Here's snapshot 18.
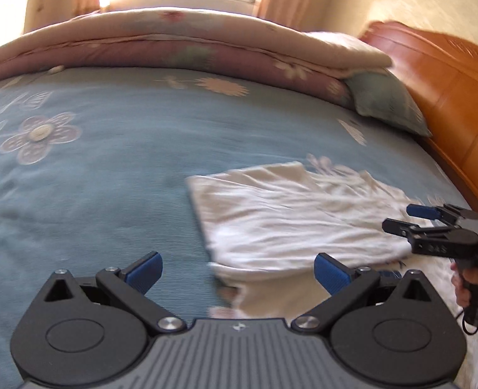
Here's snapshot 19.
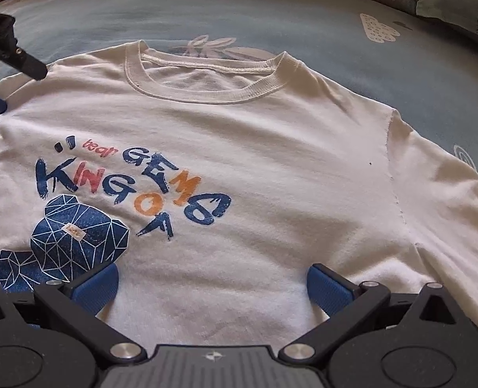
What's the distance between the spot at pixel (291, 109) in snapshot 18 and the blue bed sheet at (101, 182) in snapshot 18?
Approx. 0.522 m.
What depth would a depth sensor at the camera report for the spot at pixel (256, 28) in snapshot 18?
Approx. 0.638 m.
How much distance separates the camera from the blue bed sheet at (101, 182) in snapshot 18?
Approx. 0.256 m.
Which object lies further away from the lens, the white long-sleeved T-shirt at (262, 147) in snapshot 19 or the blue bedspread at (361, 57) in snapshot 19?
The blue bedspread.
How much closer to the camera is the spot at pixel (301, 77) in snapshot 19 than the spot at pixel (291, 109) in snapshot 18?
0.362 m.
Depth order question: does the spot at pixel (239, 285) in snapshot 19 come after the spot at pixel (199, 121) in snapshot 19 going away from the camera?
No.
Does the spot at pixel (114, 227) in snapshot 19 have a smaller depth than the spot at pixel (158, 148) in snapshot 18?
Yes.
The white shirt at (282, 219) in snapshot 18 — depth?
Approx. 0.278 m.
